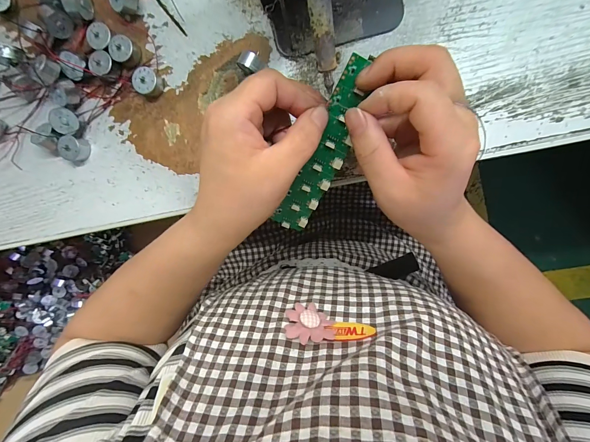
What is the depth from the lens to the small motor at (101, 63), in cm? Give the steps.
Opposite edges: (100, 50), (100, 76)
Actual size across the view ≈ 2.5 cm
Size in the image = 76 - 50 = 26 px
Focal length ≈ 280 px
Depth = focal length × actual size / size in the image = 280 × 2.5 / 26 = 26.9 cm
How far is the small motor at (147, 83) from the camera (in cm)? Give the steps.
Opposite edges: (131, 81), (163, 81)
Actual size across the view ≈ 3.0 cm
Size in the image = 163 - 131 = 32 px
Depth = focal length × actual size / size in the image = 280 × 3.0 / 32 = 26.2 cm
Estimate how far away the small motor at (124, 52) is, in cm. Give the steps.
Opposite edges: (109, 44), (141, 58)
Actual size across the view ≈ 3.3 cm
Size in the image = √((141 - 109)² + (58 - 44)²) = 35 px
Depth = focal length × actual size / size in the image = 280 × 3.3 / 35 = 26.4 cm
